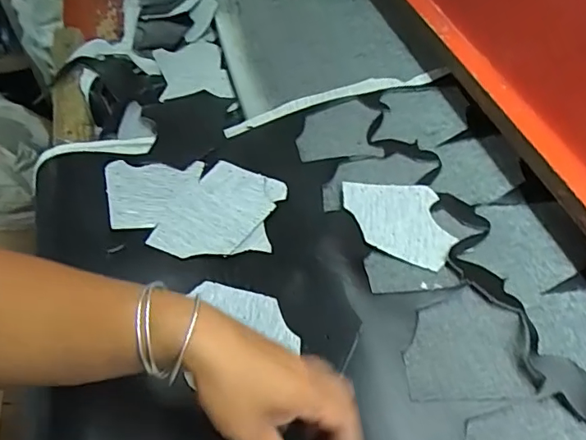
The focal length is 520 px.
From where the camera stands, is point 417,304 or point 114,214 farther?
point 114,214

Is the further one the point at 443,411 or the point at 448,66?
the point at 448,66

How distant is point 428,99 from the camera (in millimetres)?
674

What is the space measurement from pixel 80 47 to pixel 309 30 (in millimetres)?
350

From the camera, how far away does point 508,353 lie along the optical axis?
1.496ft

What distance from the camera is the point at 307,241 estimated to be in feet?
1.722

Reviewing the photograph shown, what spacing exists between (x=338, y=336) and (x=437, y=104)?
1.154 ft

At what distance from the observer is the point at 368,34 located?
76.5 centimetres

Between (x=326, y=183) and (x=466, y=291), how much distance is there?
18.8 cm

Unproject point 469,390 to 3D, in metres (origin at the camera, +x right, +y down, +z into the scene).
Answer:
(0.147, 0.141, 0.435)

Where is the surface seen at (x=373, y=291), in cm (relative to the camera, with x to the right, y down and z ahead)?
(7.6, 6.9, 50.1)

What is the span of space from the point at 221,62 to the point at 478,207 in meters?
0.430

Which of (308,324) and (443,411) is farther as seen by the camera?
(308,324)

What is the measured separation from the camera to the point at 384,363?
1.476 feet

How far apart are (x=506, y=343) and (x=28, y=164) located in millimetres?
1431

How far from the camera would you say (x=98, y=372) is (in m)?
0.351

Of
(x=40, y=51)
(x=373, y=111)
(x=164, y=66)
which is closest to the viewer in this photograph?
(x=373, y=111)

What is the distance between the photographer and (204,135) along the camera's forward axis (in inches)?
24.70

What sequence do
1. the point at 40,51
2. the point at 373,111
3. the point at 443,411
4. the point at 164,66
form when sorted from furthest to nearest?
the point at 40,51 > the point at 164,66 > the point at 373,111 > the point at 443,411

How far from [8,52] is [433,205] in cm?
145.2

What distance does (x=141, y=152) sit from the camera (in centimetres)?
61.2

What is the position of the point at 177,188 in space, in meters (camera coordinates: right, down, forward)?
(-0.127, -0.035, 0.577)

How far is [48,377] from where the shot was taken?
1.143 feet
